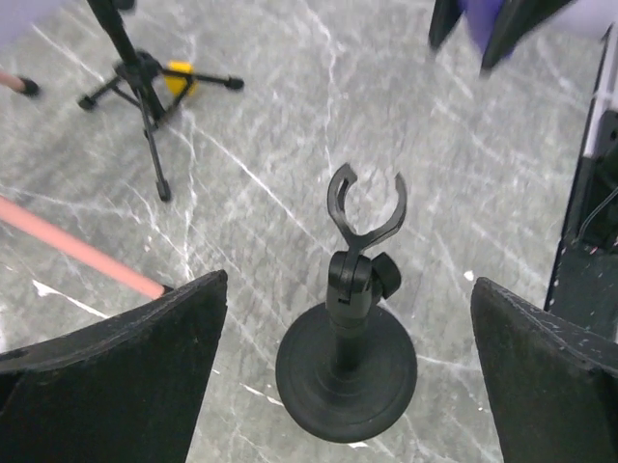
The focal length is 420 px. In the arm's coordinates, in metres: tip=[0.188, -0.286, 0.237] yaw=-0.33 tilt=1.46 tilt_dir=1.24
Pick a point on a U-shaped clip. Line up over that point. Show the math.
U-shaped clip: pixel (359, 241)
Spot straight below the gripper: (347, 400)
Error right in the image ≈ 0.004 m
Error up in the image ≈ 0.037 m
Image right, in the arm's axes = (cos(yaw), sin(yaw)) = (cos(-0.33), sin(-0.33)) = (0.946, -0.324)
Image up, in the arm's axes = (-sin(yaw), cos(yaw)) = (0.324, 0.946)
Move = error right × image right + error up × image up = 0.004 × (0.946, -0.324) + 0.037 × (0.324, 0.946) = (0.016, 0.034) m
Target = tip + move = (0.188, -0.286) + (0.016, 0.034) = (0.204, -0.252) m
Length of the move = √(0.016² + 0.034²) = 0.038 m
Lined up before the move (within 0.02 m)? 0.038 ≥ 0.02, so no
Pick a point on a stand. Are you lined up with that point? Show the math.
Stand: pixel (345, 357)
Spot straight below the gripper: (347, 400)
Error right in the image ≈ -0.003 m
Error up in the image ≈ 0.023 m
Image right, in the arm's axes = (cos(yaw), sin(yaw)) = (cos(-0.33), sin(-0.33)) = (0.946, -0.324)
Image up, in the arm's axes = (-sin(yaw), cos(yaw)) = (0.324, 0.946)
Move = error right × image right + error up × image up = -0.003 × (0.946, -0.324) + 0.023 × (0.324, 0.946) = (0.005, 0.023) m
Target = tip + move = (0.188, -0.286) + (0.005, 0.023) = (0.193, -0.263) m
Length of the move = √(0.005² + 0.023²) = 0.024 m
Lined up (within 0.02 m)? 0.024 ≥ 0.02, so no
